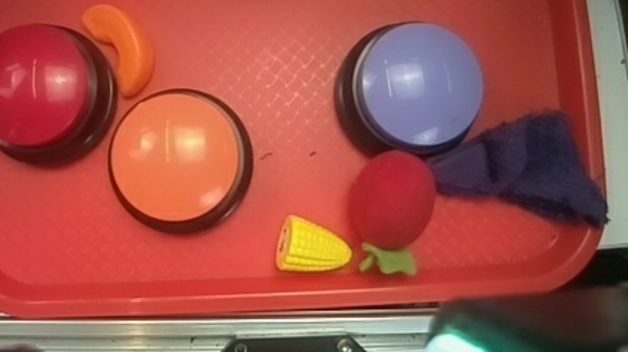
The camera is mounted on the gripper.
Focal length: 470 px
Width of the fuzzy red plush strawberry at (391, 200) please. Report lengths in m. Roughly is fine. 0.04 meters
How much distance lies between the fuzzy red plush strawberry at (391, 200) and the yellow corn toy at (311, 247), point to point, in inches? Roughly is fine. 2 inches
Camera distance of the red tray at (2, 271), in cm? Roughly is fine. 29 centimeters
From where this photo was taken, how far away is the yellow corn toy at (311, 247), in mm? 267 millimeters
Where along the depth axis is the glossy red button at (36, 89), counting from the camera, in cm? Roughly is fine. 26 centimeters
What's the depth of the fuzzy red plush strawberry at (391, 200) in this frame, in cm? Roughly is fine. 25 centimeters
